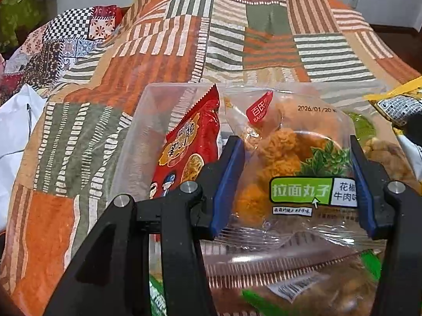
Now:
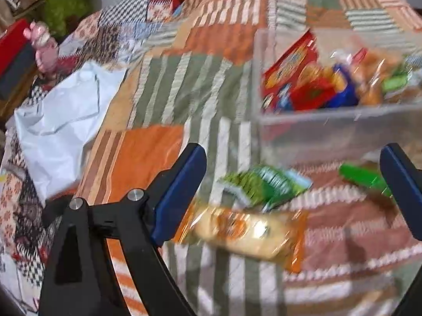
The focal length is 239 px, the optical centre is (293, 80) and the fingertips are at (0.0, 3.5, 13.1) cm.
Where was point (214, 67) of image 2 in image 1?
[112, 123]
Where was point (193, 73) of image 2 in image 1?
[89, 130]
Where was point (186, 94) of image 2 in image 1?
[79, 158]
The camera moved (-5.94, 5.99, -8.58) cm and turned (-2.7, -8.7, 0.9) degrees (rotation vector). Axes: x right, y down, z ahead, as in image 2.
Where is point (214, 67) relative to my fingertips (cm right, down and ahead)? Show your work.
Match in image 1: (112, 123)
Lens distortion: too large to triangulate
Depth ≈ 32.4 cm
Right of the camera ≈ -11.2 cm
Down from the camera ≈ -1.9 cm
Offset = (right, down, depth) - fingertips = (-11.2, -1.9, 32.4) - (0.0, 3.5, 13.1) = (-11.2, -5.4, 19.3) cm
Between the fingers? no
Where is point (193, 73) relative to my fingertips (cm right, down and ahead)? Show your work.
Match in image 1: (89, 130)
Lens distortion: too large to triangulate
Depth ≈ 31.0 cm
Right of the camera ≈ -13.8 cm
Down from the camera ≈ -1.1 cm
Offset = (right, down, depth) - fingertips = (-13.8, -1.1, 31.0) - (0.0, 3.5, 13.1) = (-13.8, -4.6, 17.9) cm
Between the fingers? no
